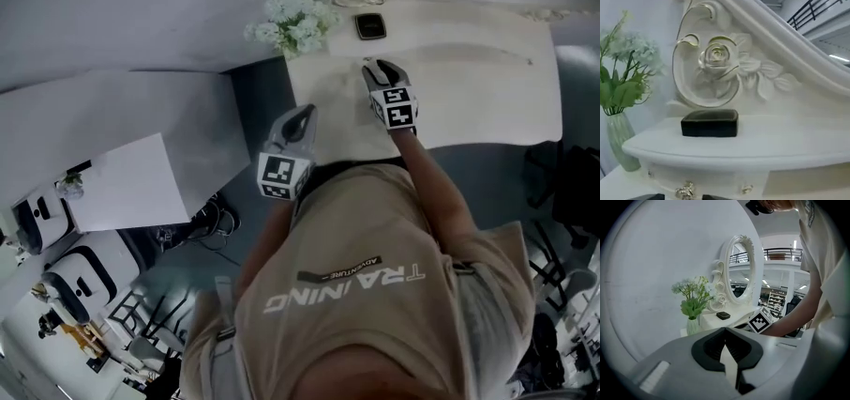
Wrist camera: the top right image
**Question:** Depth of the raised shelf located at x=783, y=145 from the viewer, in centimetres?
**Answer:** 11.3 cm

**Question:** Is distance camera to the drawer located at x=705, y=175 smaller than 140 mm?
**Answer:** Yep

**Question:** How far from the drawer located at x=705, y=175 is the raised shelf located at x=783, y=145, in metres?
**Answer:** 0.085 m

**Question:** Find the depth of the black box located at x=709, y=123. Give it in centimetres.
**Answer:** 12.8 cm

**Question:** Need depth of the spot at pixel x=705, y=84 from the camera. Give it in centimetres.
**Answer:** 21.7 cm

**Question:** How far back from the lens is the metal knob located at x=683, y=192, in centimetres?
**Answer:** 9.4 cm

